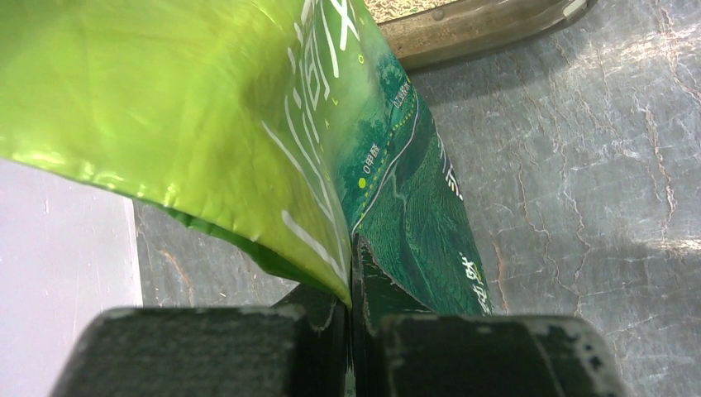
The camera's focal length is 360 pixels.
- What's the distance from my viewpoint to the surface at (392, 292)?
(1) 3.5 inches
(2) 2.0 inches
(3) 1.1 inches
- (1) 3.5 inches
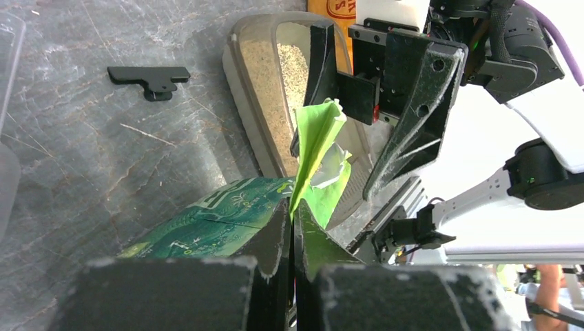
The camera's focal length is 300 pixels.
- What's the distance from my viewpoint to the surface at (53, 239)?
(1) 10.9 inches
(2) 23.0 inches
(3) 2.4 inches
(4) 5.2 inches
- (1) 10.9 inches
